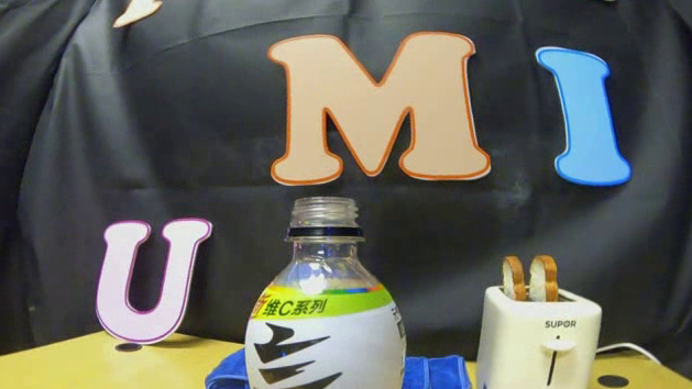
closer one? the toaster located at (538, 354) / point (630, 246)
The toaster located at (538, 354)
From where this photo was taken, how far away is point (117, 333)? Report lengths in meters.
About 0.577 m
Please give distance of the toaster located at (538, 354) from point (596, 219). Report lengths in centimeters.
About 33.7 cm
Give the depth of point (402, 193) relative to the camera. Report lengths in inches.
About 22.8 in
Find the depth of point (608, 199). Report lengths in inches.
About 19.3 in
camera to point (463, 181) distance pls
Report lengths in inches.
About 22.0 in
